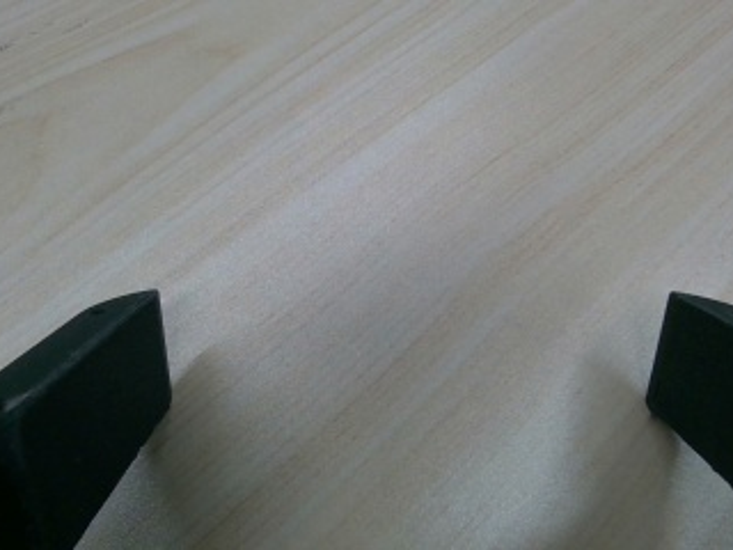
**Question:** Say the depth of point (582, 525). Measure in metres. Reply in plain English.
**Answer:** The camera is 0.09 meters from point (582, 525).

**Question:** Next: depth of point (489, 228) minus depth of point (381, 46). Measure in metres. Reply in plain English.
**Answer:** I'd say -0.03 meters.

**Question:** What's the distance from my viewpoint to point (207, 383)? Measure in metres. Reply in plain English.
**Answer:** Roughly 0.10 meters from the viewpoint.

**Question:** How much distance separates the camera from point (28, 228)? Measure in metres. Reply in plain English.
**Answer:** Depth: 0.11 meters.

